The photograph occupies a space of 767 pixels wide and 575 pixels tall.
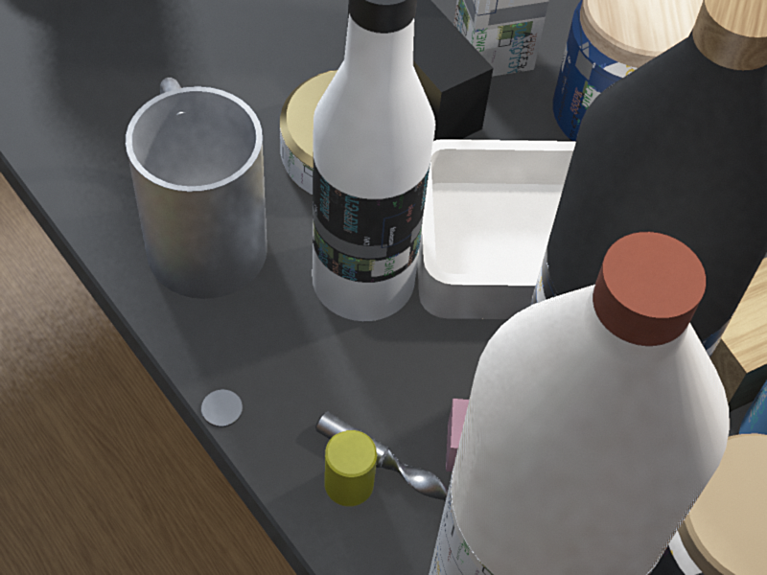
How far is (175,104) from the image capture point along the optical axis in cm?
67.5

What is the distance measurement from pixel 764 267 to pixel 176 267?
0.32 metres

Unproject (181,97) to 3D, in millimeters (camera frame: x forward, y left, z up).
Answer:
(672, 108, 102)

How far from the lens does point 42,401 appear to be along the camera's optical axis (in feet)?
5.49

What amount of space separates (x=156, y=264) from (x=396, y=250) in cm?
14.2

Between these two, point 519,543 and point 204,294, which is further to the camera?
point 204,294

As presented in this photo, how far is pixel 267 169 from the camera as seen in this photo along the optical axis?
77.2cm

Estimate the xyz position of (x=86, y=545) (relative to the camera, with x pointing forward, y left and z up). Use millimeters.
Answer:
(1567, 371, -323)

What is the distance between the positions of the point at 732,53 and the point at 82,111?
478mm

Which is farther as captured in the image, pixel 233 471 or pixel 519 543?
pixel 233 471

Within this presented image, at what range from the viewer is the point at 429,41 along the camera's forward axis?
0.76 meters

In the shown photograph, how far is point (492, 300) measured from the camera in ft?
2.31

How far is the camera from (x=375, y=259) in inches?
26.10

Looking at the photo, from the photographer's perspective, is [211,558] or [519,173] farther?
[211,558]

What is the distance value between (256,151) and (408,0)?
14.8 cm

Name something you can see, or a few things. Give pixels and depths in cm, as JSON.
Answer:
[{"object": "cylinder", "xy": [350, 468], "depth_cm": 62.2}]

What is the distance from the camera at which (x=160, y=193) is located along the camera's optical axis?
0.64 m

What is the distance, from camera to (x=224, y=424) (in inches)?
26.47
